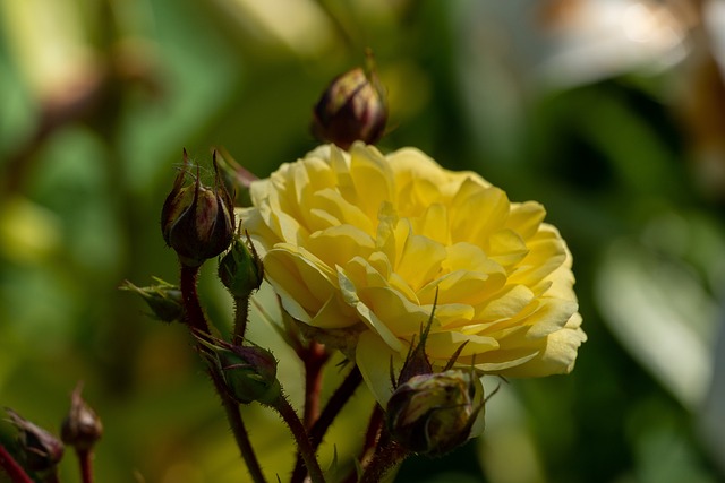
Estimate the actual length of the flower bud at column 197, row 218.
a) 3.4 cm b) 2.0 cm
b) 2.0 cm
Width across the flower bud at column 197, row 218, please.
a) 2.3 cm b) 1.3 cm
b) 1.3 cm
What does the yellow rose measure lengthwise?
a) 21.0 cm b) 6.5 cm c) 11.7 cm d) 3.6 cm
b) 6.5 cm
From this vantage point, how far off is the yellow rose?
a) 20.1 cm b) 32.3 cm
b) 32.3 cm
